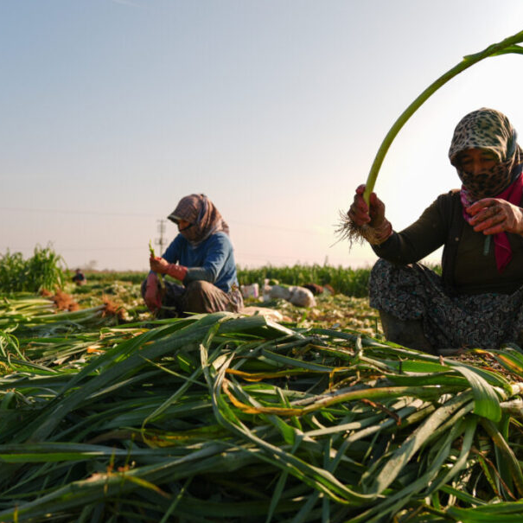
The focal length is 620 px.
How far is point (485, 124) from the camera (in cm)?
174.9
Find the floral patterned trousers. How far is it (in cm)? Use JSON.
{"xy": [497, 313], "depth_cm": 179.4}
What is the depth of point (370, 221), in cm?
179.7
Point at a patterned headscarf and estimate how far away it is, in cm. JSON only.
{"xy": [493, 142], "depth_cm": 172.9}
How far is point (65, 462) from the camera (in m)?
0.987
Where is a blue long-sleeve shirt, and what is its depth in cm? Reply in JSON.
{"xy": [205, 259], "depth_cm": 305.9}
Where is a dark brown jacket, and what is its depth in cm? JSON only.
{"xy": [474, 245], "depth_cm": 192.5}
